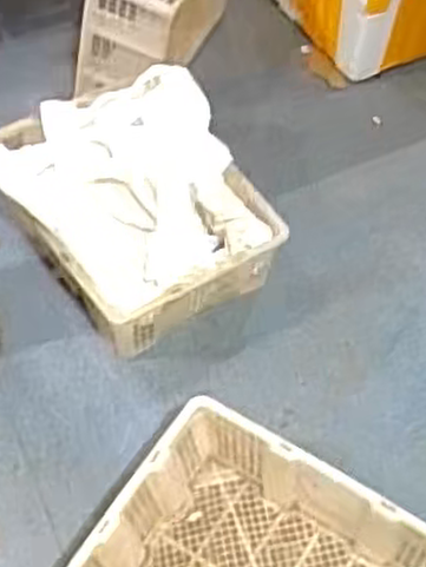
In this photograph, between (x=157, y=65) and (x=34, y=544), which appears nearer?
(x=34, y=544)

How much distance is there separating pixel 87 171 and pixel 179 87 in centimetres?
24.7

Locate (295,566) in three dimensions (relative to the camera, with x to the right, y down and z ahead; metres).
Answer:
(0.119, 0.408, 1.268)

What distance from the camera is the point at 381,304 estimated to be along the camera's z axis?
1.58 m

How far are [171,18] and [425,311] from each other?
0.71 metres

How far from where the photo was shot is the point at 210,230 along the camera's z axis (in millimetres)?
1496

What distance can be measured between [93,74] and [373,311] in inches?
28.33

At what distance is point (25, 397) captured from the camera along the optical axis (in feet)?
4.90

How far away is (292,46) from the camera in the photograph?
2018mm

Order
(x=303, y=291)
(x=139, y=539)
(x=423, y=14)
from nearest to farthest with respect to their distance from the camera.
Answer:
(x=139, y=539)
(x=303, y=291)
(x=423, y=14)

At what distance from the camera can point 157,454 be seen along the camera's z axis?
1208mm

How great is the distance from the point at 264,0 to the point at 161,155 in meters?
0.69

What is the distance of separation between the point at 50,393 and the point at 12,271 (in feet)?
0.83

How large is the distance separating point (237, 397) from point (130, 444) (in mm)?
192

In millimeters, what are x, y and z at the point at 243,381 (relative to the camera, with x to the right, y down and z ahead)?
(52, 165, 1493)

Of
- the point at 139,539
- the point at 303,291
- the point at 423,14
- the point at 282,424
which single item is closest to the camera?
the point at 139,539

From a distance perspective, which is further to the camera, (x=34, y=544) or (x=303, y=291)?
(x=303, y=291)

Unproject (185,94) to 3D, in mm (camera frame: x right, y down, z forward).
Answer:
(-47, -333, 1583)

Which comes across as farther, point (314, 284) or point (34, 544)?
point (314, 284)

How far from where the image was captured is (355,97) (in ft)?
6.23

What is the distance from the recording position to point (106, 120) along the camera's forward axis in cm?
155.2

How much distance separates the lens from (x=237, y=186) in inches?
59.74

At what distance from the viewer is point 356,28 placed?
6.116 feet
